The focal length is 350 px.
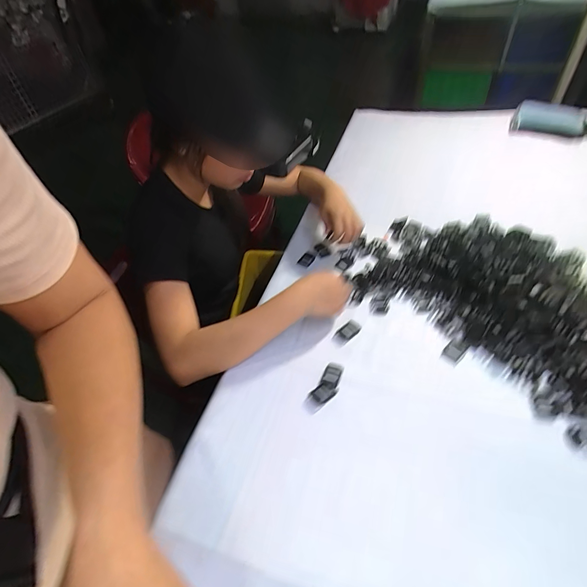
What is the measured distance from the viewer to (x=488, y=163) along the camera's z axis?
3.955 ft

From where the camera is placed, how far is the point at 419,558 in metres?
0.380

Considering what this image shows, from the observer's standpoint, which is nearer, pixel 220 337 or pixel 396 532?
pixel 396 532

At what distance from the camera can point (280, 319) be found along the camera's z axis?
0.530m

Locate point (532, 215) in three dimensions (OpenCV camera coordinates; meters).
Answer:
(0.853, -0.279, 1.264)

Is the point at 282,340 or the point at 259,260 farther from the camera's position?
the point at 259,260

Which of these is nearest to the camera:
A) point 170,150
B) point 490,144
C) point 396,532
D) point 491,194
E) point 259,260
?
point 396,532

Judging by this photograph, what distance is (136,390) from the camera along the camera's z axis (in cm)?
27.4

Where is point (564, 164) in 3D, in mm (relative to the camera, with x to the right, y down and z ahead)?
(852, -406, 1111)

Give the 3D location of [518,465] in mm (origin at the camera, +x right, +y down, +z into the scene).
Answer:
(277, 212, 435)

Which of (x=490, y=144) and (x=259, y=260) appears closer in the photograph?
(x=259, y=260)

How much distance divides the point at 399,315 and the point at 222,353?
0.302m

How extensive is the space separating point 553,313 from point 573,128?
2.759 ft

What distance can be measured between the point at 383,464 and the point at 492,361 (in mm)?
233

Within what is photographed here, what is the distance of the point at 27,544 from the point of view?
23.4 centimetres

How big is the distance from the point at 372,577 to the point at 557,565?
19.6cm

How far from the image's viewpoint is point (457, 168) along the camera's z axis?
4.124 ft

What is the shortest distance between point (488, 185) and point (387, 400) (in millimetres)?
1078

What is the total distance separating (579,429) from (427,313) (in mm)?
247

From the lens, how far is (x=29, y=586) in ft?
0.720

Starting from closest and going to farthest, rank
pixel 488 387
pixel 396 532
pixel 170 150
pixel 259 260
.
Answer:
pixel 396 532, pixel 488 387, pixel 170 150, pixel 259 260

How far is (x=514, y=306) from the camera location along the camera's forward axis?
54.8cm

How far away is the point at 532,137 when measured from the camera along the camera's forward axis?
110.5 centimetres
